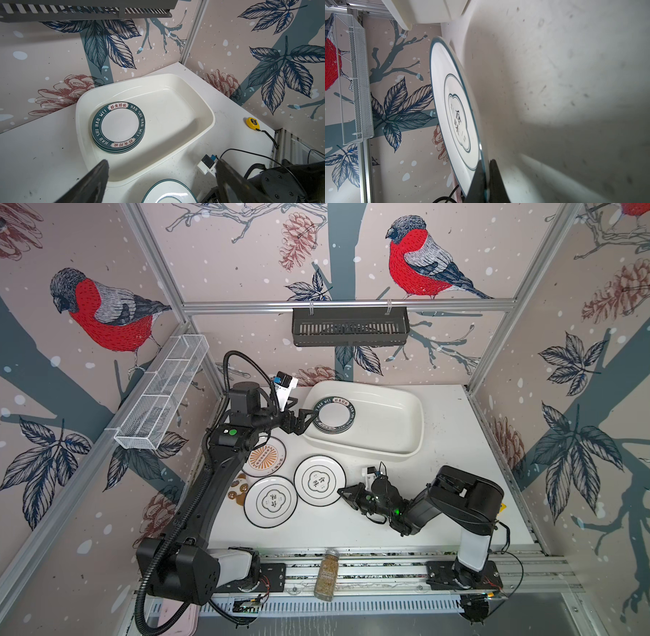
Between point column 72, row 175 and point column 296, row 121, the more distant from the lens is point column 296, row 121.
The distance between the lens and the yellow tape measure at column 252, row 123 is 57.9 centimeters.
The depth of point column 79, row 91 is 46.9 centimeters.
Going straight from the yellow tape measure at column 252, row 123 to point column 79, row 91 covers 82.1 centimeters.
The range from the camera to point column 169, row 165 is 39.1 centimeters.
